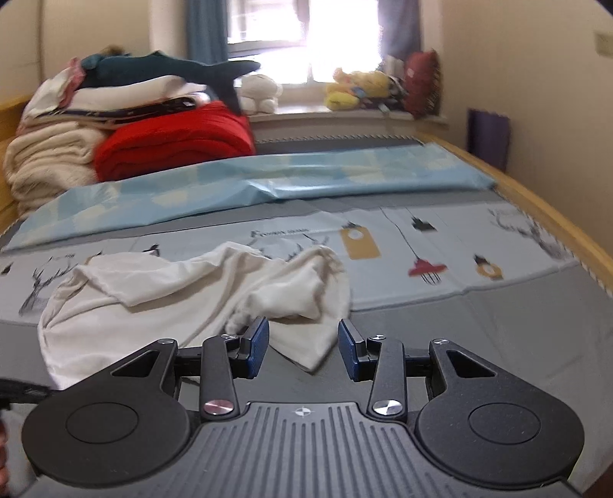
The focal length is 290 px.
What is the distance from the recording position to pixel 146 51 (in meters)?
0.979

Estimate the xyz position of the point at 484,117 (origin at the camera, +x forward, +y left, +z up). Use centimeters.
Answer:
(100.1, -82.2, 64.2)

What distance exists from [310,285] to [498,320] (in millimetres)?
295

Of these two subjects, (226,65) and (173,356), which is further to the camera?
(226,65)

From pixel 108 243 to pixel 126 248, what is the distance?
84 millimetres

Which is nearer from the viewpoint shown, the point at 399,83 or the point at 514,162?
the point at 514,162

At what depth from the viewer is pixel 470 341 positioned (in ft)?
1.107

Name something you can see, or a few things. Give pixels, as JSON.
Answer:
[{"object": "window", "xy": [306, 38]}]

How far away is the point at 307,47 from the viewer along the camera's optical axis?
5.759 ft

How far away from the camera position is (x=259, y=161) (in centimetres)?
85.9

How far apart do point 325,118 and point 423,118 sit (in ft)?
1.695

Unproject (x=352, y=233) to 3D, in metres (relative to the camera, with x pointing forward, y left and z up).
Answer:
(0.592, -0.103, 0.051)

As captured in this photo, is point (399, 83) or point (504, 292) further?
point (399, 83)

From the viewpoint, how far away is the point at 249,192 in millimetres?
729

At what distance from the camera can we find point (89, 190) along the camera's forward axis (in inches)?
30.80

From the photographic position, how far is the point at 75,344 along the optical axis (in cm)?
34.2

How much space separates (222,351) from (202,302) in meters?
0.355

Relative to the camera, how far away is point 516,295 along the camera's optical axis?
0.397 meters
